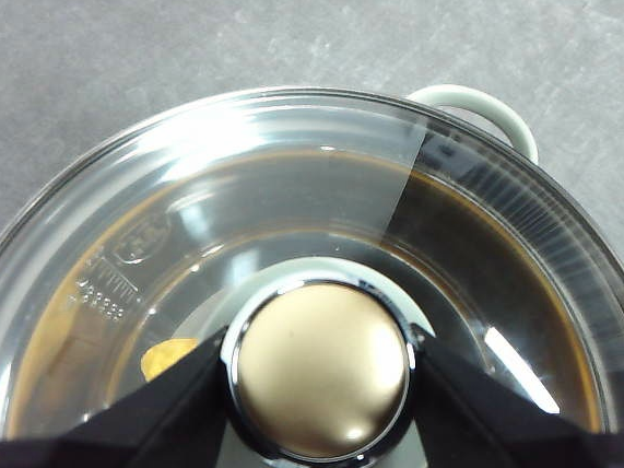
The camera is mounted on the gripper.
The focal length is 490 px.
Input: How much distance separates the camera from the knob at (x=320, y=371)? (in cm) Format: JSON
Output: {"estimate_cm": 10.3}
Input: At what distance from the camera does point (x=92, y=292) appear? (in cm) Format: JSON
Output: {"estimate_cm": 19.3}
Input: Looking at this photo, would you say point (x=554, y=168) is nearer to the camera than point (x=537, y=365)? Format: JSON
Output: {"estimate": false}
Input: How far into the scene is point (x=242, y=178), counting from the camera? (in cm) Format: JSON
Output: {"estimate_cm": 20.8}
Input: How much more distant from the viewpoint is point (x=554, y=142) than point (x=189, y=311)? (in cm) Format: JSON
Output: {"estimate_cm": 15.4}
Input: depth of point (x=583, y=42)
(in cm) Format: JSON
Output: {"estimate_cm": 40.0}
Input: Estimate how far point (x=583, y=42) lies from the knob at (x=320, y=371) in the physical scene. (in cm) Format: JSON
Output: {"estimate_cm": 41.0}
